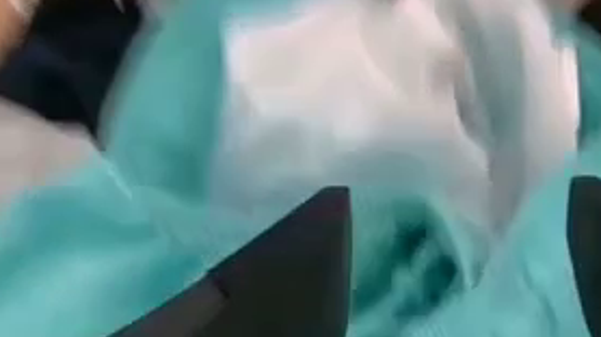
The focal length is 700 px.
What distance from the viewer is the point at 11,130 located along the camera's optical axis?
41.0cm

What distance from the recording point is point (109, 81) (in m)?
0.445

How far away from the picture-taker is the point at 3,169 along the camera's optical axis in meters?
0.397

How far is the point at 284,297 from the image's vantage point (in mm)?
76

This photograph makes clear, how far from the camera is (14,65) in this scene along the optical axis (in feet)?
1.462

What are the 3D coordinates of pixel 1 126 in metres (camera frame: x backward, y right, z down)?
(-0.413, -0.164, -0.025)

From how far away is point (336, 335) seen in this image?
10.1cm

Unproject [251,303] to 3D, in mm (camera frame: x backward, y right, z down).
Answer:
(-71, -4, 13)

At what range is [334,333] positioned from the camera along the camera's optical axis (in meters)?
0.100

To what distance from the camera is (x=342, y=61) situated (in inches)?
8.67

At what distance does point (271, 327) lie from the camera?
0.234 feet

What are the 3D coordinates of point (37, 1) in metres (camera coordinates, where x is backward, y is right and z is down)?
(-0.492, -0.176, -0.114)
